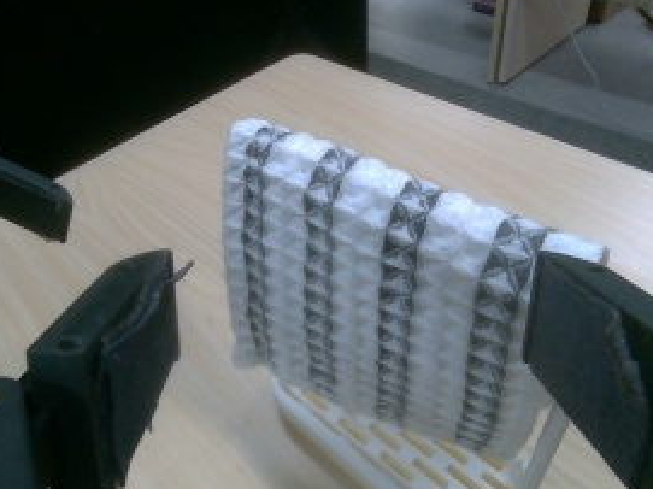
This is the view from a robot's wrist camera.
Between pixel (401, 278) and pixel (584, 415), which is nearer the lens?
(A) pixel (401, 278) (B) pixel (584, 415)
Answer: (B) pixel (584, 415)
What's the z-distance of pixel (191, 323) from the camera?
(A) 3.05 m (B) 1.53 m (C) 0.77 m (D) 0.39 m
Answer: (D) 0.39 m
How far does the camera sit from pixel (439, 87)?
(A) 1.82 m (B) 3.69 m
Answer: (A) 1.82 m
Say the depth of pixel (384, 75).
(A) 0.95 m (B) 1.93 m (C) 0.47 m
Answer: (B) 1.93 m
What's the depth of pixel (393, 30) in this frame?
(A) 2.18 m (B) 3.60 m (C) 5.93 m
Answer: (A) 2.18 m
Less than 2.8 m between the lens and pixel (44, 162)?
(A) No (B) Yes
Answer: (B) Yes
I want to know how far pixel (584, 415) is from pixel (393, 30).
(A) 4.77 m (B) 2.30 m
Answer: (B) 2.30 m
